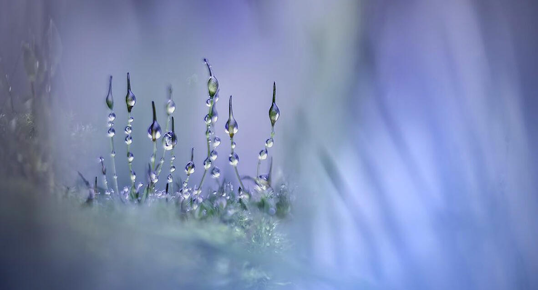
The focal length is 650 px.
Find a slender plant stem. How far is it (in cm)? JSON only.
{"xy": [207, 139], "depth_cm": 8.2}
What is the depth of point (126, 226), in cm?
8.1
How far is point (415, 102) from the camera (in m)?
0.087
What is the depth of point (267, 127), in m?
0.084
